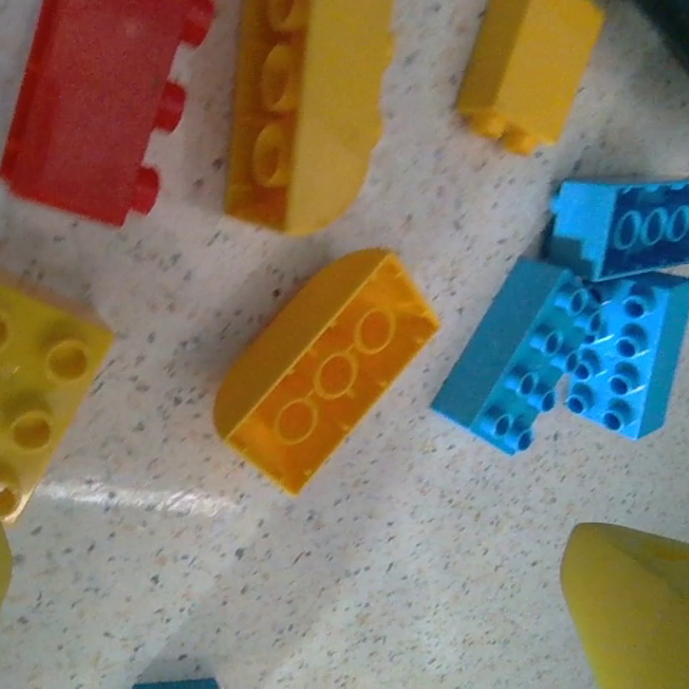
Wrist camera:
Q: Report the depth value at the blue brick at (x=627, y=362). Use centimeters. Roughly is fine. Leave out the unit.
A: 21
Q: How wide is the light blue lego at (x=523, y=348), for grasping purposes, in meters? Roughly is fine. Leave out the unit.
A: 0.03
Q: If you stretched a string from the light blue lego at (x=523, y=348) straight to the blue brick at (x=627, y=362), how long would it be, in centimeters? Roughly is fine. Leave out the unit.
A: 6
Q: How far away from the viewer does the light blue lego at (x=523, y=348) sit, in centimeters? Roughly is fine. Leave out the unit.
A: 19
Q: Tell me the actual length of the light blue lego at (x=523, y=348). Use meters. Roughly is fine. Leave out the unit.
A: 0.06
